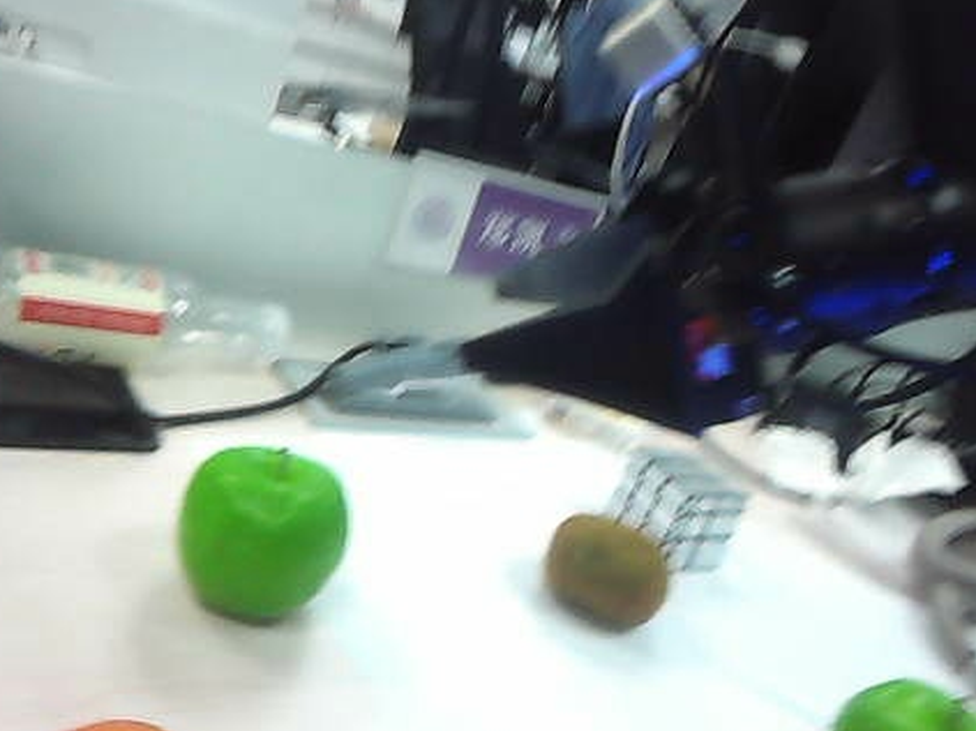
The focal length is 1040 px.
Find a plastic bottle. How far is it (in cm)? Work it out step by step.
Position in the image: (68, 305)
Endpoints: (120, 366), (137, 266)
Size in pixels = √((137 − 120)² + (366 − 266)²) = 101 px
Actual size ≈ 6.3 cm
Distance from the camera = focal length × actual size / size in pixels = 1040 × 6.3 / 101 = 64.9 cm
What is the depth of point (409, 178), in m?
0.753
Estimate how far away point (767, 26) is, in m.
1.109
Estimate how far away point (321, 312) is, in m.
0.775
